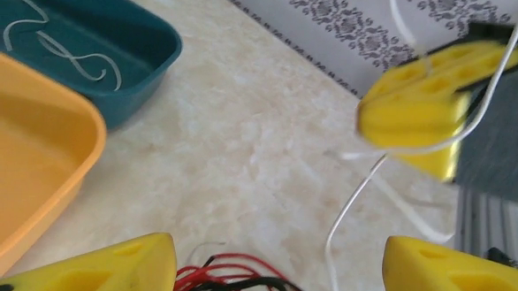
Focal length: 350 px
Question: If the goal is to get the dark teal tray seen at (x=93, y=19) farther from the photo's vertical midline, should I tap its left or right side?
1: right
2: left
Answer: 1

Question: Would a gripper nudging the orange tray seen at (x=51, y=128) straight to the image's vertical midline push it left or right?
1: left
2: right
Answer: 2

